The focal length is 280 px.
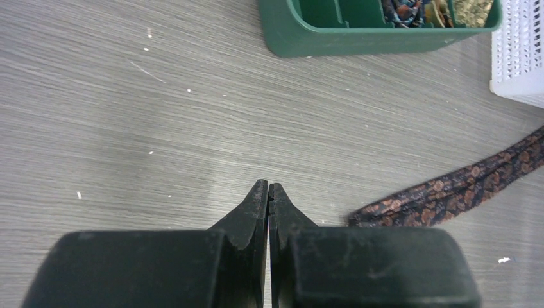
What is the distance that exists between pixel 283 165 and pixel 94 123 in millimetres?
189

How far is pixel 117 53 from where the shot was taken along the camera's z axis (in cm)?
25.9

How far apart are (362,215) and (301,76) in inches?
7.33

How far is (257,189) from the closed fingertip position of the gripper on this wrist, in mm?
20

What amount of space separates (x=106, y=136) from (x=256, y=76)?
0.532 feet

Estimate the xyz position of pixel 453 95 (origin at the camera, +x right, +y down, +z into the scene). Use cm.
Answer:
(28.4, -9.4, 42.7)

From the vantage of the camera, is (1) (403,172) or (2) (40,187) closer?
(2) (40,187)

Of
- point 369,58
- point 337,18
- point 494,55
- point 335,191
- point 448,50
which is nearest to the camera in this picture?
point 337,18

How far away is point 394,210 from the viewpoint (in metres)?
0.357

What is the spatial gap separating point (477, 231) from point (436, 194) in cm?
11.3

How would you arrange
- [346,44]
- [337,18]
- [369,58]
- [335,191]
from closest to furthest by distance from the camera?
[337,18], [346,44], [335,191], [369,58]

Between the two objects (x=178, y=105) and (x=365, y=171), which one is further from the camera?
(x=365, y=171)

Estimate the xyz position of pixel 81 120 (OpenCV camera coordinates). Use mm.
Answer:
(-170, -32, 244)

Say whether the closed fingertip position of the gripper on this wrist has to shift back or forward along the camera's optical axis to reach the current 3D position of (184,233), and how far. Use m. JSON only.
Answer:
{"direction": "back", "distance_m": 0.115}

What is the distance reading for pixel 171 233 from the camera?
0.034 m

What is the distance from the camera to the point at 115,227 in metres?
0.248

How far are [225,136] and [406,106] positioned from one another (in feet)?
0.861

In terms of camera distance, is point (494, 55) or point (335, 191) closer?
point (335, 191)

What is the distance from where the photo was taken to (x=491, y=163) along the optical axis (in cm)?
44.3

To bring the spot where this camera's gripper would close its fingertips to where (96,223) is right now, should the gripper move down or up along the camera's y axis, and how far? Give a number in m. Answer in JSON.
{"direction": "down", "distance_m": 0.042}

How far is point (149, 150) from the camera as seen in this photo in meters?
0.263

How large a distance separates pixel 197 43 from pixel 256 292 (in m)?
0.276

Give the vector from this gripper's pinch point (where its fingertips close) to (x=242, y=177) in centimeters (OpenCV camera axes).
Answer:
(-2.8, 0.5, 14.5)

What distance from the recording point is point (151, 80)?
269 mm

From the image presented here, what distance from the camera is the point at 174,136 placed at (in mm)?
273

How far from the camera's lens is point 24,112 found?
23.0 cm

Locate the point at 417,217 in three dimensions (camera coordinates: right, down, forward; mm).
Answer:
(196, 82, 369)
